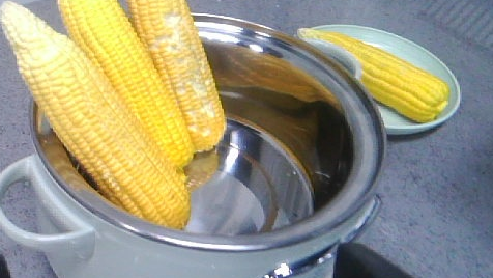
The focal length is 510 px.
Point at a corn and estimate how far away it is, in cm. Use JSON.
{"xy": [89, 115], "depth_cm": 30.9}
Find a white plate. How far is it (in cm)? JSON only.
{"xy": [397, 126], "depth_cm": 55.5}
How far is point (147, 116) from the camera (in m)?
0.370
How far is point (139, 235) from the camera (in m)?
0.275
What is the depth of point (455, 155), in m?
0.542
